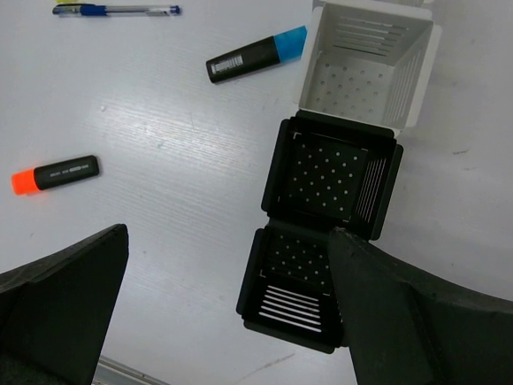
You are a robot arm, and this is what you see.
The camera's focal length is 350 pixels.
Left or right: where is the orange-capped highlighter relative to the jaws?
Left.
